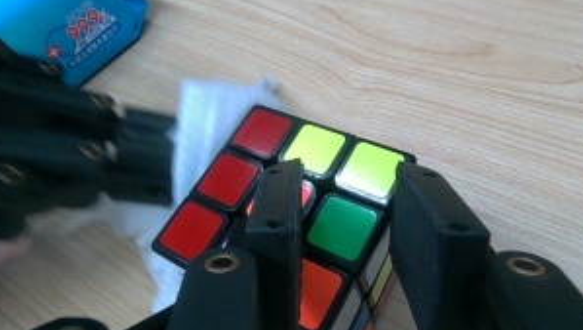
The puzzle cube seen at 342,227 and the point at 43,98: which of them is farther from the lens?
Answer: the point at 43,98
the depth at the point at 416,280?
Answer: 8.2 cm
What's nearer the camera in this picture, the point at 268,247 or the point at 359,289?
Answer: the point at 268,247
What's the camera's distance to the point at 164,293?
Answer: 16.9 cm
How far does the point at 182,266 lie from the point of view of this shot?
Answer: 9.5 cm
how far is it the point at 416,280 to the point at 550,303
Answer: 2.7 cm
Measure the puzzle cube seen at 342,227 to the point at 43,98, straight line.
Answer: 10.2 cm
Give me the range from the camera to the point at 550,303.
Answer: 5.9 cm
